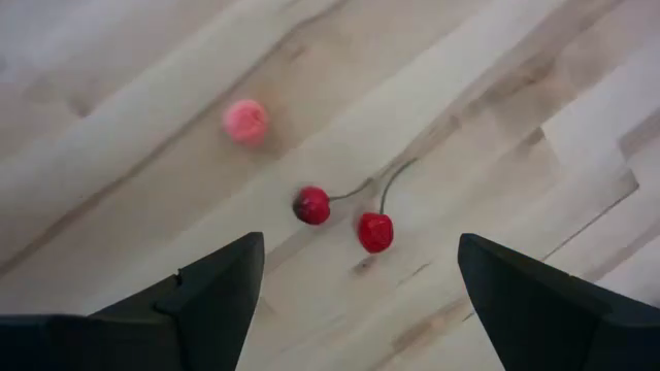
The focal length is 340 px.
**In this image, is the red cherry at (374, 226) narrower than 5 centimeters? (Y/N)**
Y.

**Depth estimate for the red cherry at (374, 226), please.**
21.7 centimeters.

